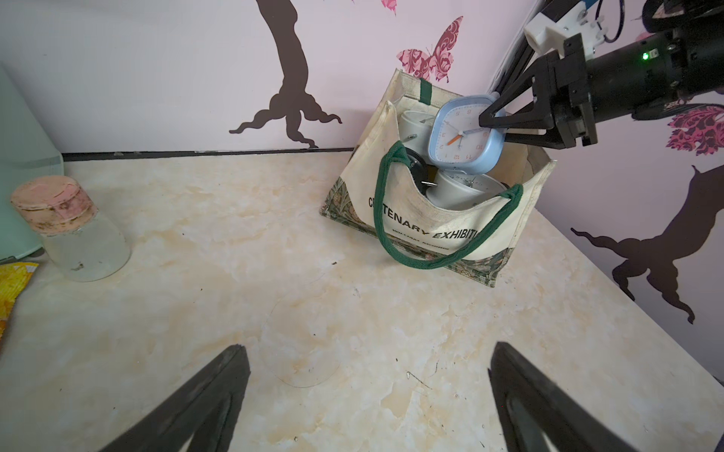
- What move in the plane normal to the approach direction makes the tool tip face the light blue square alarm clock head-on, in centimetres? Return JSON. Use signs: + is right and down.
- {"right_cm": 13, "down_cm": -2}
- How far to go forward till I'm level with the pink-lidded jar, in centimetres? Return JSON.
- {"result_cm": 17}
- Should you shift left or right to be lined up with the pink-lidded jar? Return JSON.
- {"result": "left"}
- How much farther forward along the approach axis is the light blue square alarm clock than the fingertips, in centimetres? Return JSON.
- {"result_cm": 27}
